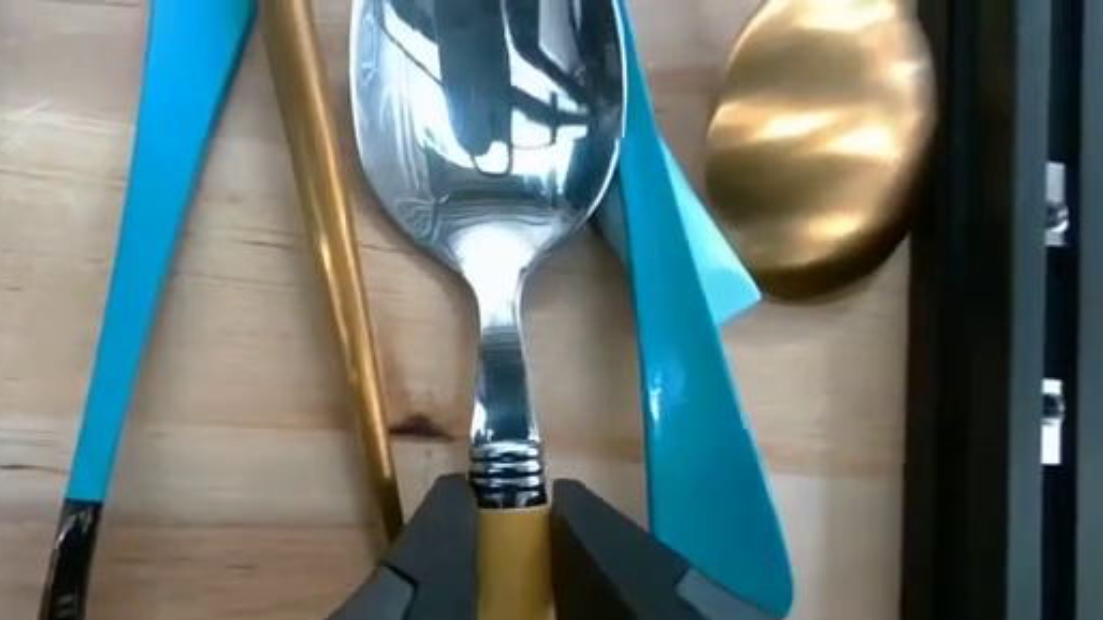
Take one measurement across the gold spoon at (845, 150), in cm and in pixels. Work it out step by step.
Real size ≈ 3.5 cm
Endpoints: (704, 150), (930, 150)
Size in the image = 930 − 704 = 226 px
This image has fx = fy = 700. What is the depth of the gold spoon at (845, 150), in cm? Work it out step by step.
Distance from the camera = focal length × real size / size in the image = 700 × 3.5 / 226 = 10.8 cm
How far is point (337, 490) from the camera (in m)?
0.101
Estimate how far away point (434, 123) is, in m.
0.098
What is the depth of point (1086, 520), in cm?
10.3
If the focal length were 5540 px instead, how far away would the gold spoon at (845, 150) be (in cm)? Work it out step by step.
Distance from the camera = focal length × real size / size in the image = 5540 × 3.5 / 226 = 85.8 cm
